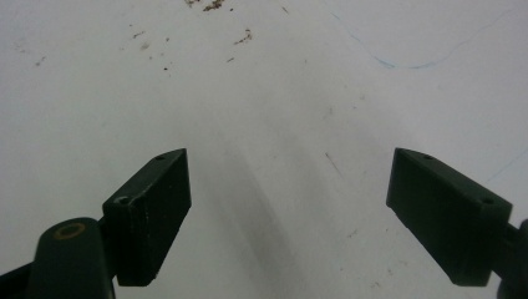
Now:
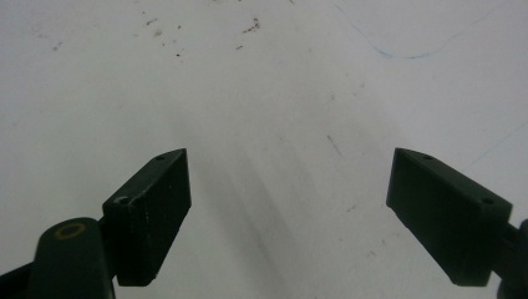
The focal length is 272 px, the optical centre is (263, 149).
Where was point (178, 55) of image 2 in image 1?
[166, 69]
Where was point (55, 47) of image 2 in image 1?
[38, 63]
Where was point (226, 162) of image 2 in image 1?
[215, 183]
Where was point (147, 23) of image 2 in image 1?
[134, 35]
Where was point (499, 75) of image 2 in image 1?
[513, 84]
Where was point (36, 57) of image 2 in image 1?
[18, 74]
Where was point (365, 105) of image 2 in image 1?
[366, 119]
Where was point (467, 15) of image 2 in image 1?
[474, 21]
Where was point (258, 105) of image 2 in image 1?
[250, 120]
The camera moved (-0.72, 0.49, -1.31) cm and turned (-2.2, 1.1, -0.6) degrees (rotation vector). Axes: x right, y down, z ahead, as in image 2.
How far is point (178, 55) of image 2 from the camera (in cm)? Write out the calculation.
Match in image 1: (166, 69)
Lens distortion: small
With the camera's turn undone = (166, 69) rotated by (2.2, -1.1, 0.6) degrees = (160, 56)
Disparity in x = 160 - 178 = -18 px
Pixels from centre = 160 - 263 = -103 px
Depth = (focal length × move right - pixels from centre × move ahead) / disparity = (272 × (-0.72) - (-103) × (-1.31)) / (-18) = (-195.84 - 134.93) / (-18) = -330.77 / (-18) = 18.4 cm
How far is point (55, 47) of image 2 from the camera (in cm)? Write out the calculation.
Match in image 1: (38, 63)
Lens distortion: small
With the camera's turn undone = (38, 63) rotated by (2.2, -1.1, 0.6) degrees = (27, 47)
Disparity in x = 27 - 55 = -28 px
Pixels from centre = 27 - 263 = -236 px
Depth = (focal length × move right - pixels from centre × move ahead) / disparity = (272 × (-0.72) - (-236) × (-1.31)) / (-28) = (-195.84 - 309.16) / (-28) = -505 / (-28) = 18.0 cm
